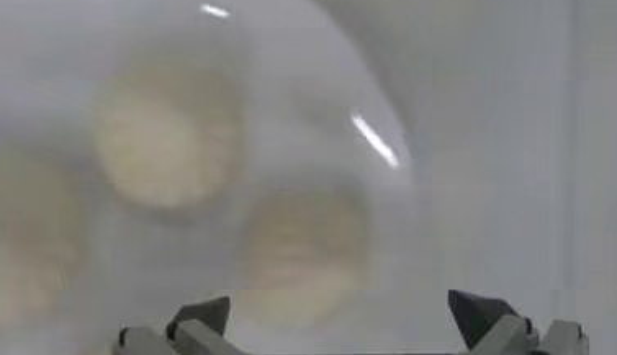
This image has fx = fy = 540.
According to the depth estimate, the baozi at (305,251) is 13.0 inches from the camera.
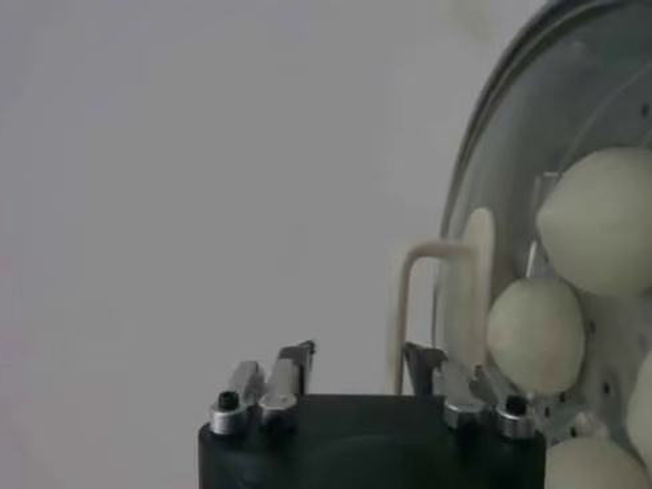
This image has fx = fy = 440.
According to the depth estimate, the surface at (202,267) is 19.7 inches from the camera.
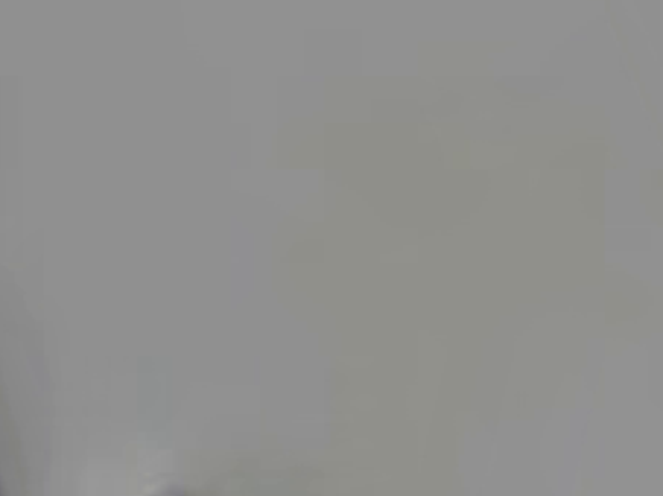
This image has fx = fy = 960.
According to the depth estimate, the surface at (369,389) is 30.1 inches from the camera.
